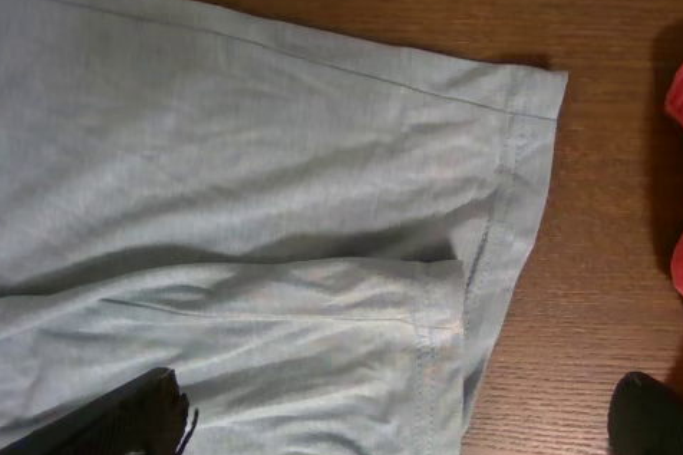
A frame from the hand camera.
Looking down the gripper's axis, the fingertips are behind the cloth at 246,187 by 12.2 centimetres.
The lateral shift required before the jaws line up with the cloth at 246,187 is 6.7 centimetres to the left.
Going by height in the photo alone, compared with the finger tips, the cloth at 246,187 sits higher.
